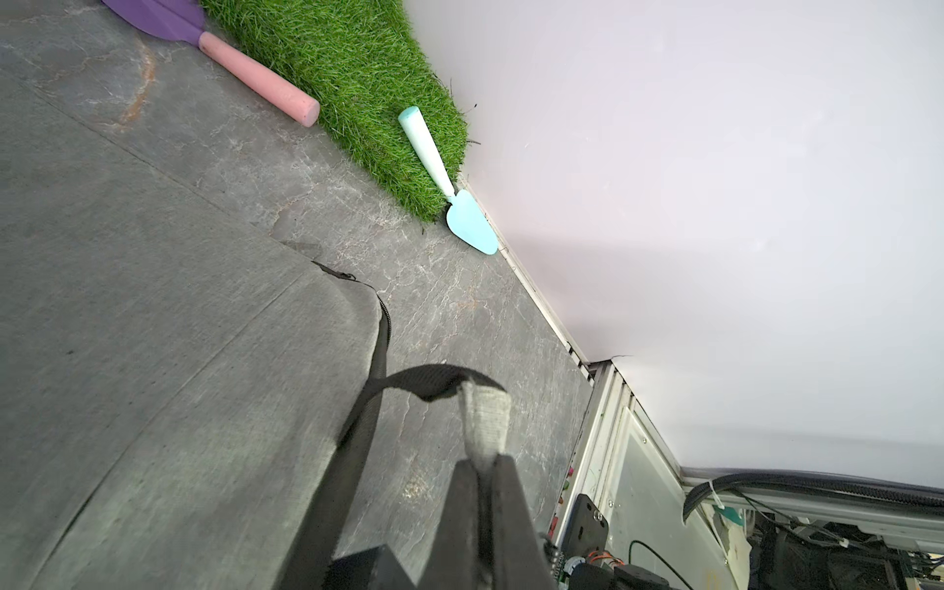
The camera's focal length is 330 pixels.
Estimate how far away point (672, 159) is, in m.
0.39
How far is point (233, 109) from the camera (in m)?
0.30
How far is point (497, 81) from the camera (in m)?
0.43
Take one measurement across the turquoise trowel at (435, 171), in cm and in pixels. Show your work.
True size ≈ 19.0 cm
Opposite edges: (400, 114), (486, 254)
Apparent size = √((486 − 400)² + (254 − 114)²) = 164 px
